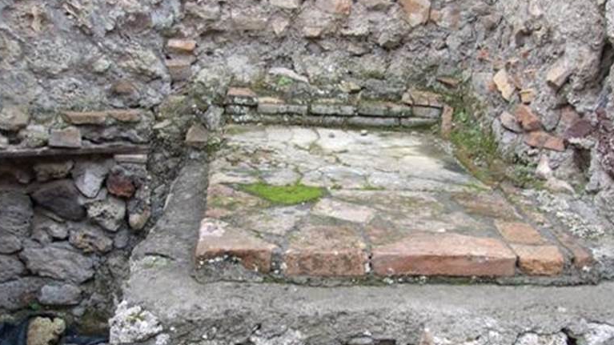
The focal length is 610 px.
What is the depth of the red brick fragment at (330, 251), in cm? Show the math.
Opposite edges: (283, 253), (367, 253)
True size ≈ 22.3 cm
Size in pixels = 367 - 283 = 84 px
Depth = focal length · true size / size in pixels = 610 · 22.3 / 84 = 161.9 cm
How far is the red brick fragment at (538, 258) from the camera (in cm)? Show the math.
Opposite edges: (517, 259), (564, 260)
True size ≈ 12.8 cm
Size in pixels = √((564 - 517)² + (260 - 259)²) = 47 px
Depth = focal length · true size / size in pixels = 610 · 12.8 / 47 = 166.1 cm
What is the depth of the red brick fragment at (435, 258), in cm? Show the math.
Opposite edges: (371, 253), (516, 256)
True size ≈ 39.2 cm
Size in pixels = √((516 - 371)² + (256 - 253)²) = 145 px
Depth = focal length · true size / size in pixels = 610 · 39.2 / 145 = 164.9 cm
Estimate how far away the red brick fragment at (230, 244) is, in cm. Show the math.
Opposite edges: (198, 236), (273, 250)
True size ≈ 20.3 cm
Size in pixels = √((273 - 198)² + (250 - 236)²) = 76 px
Depth = focal length · true size / size in pixels = 610 · 20.3 / 76 = 162.9 cm
